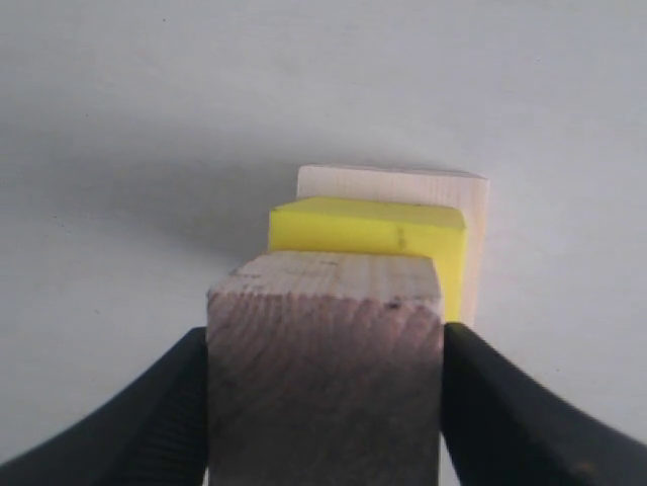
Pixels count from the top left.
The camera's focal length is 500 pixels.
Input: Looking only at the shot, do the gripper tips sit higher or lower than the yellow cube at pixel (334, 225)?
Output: Lower
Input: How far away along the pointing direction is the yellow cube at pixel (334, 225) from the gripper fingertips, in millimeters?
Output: About 43 millimeters
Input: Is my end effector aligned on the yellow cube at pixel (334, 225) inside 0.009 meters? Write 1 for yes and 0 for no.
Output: 0
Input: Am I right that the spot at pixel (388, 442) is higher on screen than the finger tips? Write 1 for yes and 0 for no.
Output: 0
